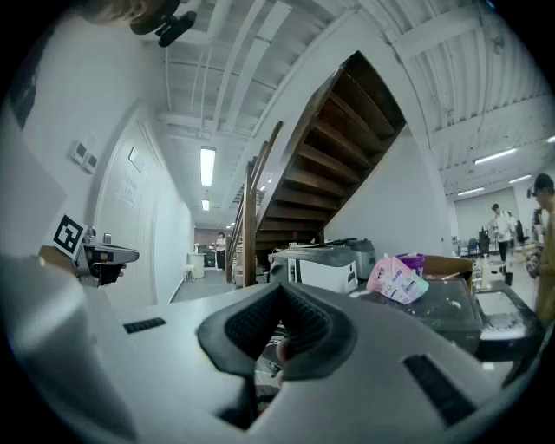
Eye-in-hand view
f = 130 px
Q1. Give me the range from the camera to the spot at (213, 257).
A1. around 4.20 m

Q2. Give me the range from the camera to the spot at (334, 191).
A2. around 1.68 m

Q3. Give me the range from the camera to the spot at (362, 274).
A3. around 1.21 m

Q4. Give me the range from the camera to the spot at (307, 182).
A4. around 1.42 m

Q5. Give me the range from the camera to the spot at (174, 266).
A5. around 2.27 m

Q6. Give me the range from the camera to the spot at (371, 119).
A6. around 1.06 m

